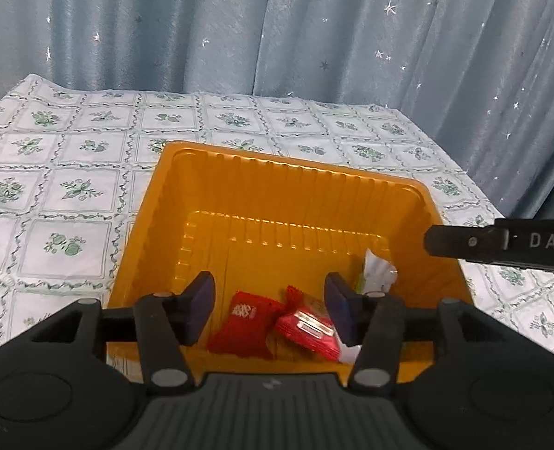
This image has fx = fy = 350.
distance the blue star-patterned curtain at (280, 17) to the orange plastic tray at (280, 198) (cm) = 39.2
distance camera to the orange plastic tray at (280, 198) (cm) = 34.6
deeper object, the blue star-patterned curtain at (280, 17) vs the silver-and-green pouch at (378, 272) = blue star-patterned curtain
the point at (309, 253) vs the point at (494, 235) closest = point at (494, 235)
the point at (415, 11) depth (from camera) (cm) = 56.0
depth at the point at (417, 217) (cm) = 33.8
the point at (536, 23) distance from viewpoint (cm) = 65.9
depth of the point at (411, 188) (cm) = 34.7
